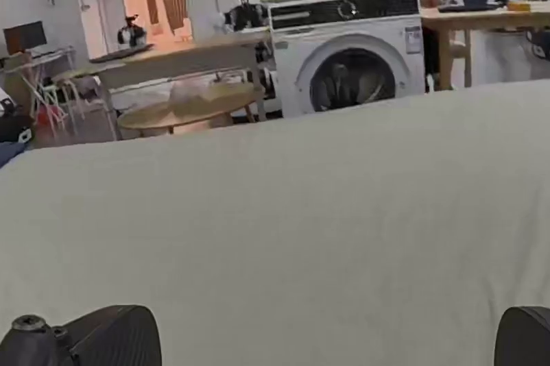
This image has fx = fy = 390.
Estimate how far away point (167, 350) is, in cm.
32.8
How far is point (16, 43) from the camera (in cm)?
401.1
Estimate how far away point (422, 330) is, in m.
0.331
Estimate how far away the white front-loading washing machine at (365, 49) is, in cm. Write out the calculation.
Actual size: about 57.7 cm
Opposite edges: (275, 61), (421, 42)
Apparent size = sqrt((421 - 275)^2 + (61 - 42)^2) = 147 px
Depth = focal length * actual size / apparent size = 390 * 57.7 / 147 = 153.1 cm
